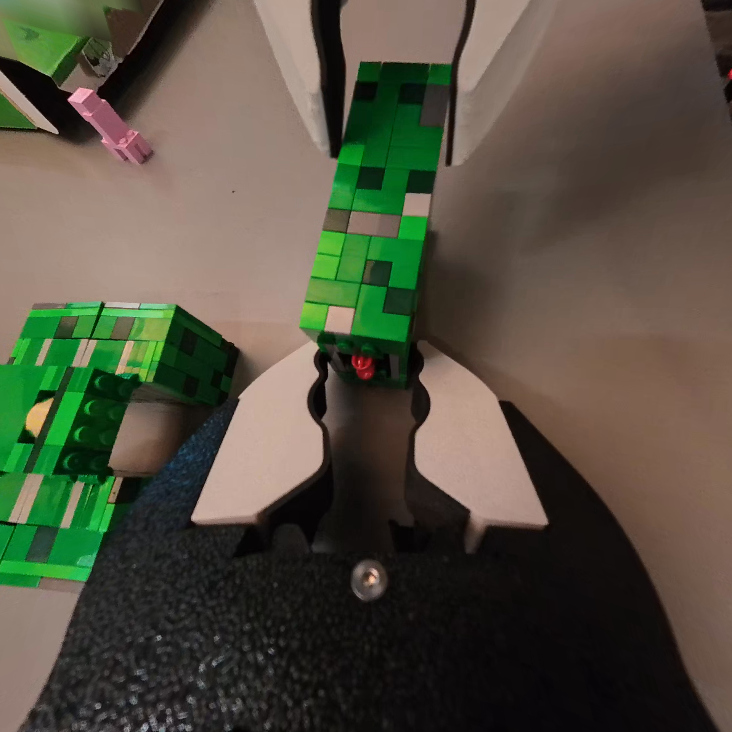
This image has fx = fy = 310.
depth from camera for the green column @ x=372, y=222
3.7 inches
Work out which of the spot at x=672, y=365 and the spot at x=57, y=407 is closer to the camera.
the spot at x=57, y=407
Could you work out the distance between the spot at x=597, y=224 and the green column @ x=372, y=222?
5.7 inches
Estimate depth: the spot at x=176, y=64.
10.5 inches
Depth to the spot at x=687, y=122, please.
7.0 inches
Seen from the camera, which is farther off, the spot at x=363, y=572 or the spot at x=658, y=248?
the spot at x=658, y=248
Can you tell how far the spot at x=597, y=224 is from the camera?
6.5 inches
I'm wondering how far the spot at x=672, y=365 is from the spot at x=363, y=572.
6.5 inches
